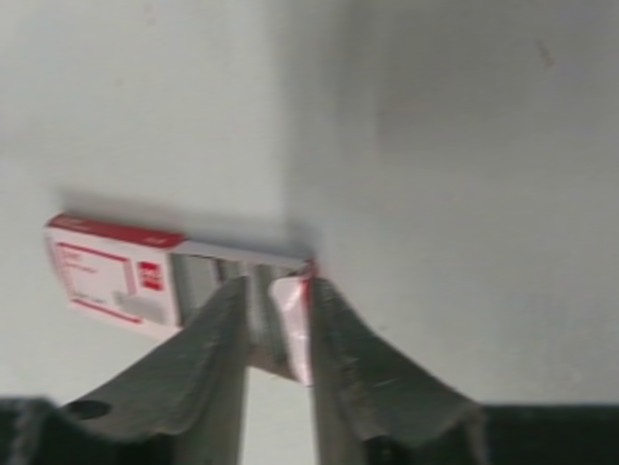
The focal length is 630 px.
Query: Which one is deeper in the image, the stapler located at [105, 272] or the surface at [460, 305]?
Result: stapler located at [105, 272]
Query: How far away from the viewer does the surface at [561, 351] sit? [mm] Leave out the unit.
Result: 153
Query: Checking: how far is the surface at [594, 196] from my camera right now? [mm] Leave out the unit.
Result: 135
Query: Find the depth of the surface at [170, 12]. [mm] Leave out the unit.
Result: 179
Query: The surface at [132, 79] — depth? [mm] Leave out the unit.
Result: 198
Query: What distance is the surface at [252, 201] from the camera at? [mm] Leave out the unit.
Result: 189
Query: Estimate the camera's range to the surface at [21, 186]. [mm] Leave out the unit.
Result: 259
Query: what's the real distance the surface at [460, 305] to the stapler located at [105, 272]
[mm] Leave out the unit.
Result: 130
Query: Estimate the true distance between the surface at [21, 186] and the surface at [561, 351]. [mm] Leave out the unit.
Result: 215
